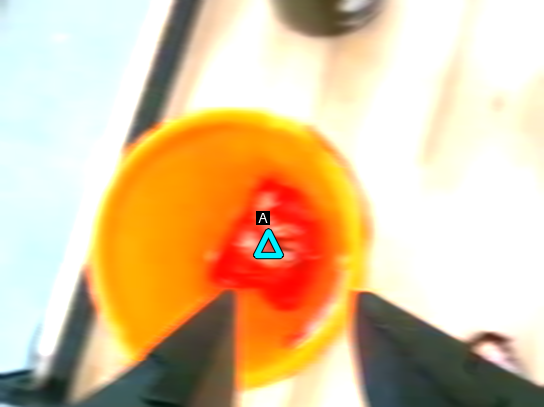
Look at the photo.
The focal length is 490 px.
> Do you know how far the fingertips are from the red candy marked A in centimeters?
Roughly 27.5 cm.
